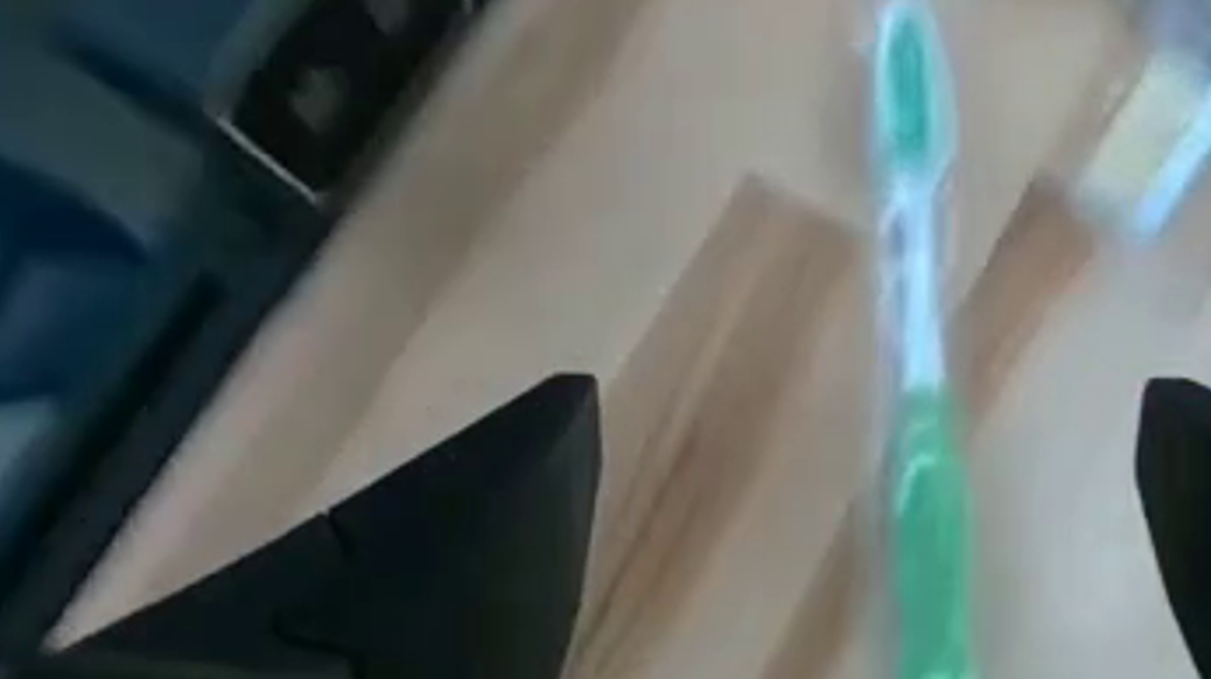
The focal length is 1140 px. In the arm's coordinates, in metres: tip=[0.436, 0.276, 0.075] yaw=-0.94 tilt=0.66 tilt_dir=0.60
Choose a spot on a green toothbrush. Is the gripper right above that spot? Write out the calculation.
Green toothbrush: at (911, 435)
Where the gripper would land: (818, 486)
Gap right in the image ≈ 0.014 m
Gap up in the image ≈ 0.008 m
Image right, in the arm's axes = (cos(yaw), sin(yaw)) = (cos(-0.94), sin(-0.94)) = (0.590, -0.808)
Image up, in the arm's axes = (-sin(yaw), cos(yaw)) = (0.808, 0.590)
Move = gap right × image right + gap up × image up = 0.014 × (0.590, -0.808) + 0.008 × (0.808, 0.590) = (0.015, -0.007) m
New position = tip + move = (0.436, 0.276) + (0.015, -0.007) = (0.451, 0.269) m
Distance to move = √(0.015² + (-0.007)²) = 0.017 m
Lined up (within 0.02 m)? 0.017 < 0.02, so yes
